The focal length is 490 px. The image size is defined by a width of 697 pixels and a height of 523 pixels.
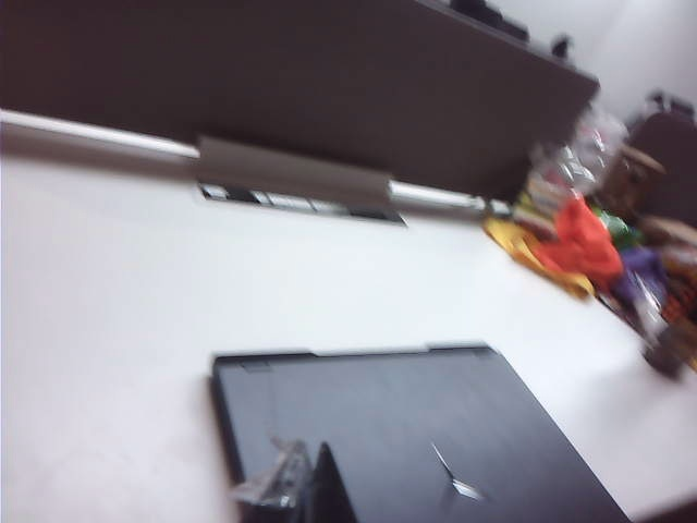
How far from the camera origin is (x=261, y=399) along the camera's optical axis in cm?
42.7

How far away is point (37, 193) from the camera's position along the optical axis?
0.561 metres

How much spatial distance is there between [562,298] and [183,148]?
2.329 feet

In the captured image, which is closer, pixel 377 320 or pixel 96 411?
pixel 96 411

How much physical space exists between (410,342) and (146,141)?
1.670 ft

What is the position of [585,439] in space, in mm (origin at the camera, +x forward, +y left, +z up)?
(595, -272, -212)

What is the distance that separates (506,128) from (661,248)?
416mm

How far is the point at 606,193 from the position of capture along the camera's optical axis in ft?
3.543

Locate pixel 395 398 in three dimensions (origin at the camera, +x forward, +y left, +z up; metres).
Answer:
(0.494, -0.038, -0.135)

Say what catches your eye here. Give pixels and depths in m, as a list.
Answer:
- lid [437, 424]: 0.489 m

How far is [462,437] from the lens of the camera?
48.8cm

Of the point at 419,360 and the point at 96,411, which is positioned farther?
the point at 419,360

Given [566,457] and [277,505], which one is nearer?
[277,505]

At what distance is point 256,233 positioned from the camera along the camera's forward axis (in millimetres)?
677

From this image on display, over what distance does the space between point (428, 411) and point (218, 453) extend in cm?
21.0

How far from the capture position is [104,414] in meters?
0.381

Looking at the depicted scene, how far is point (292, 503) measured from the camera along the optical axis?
0.080 metres

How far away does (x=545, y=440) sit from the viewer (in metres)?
0.533
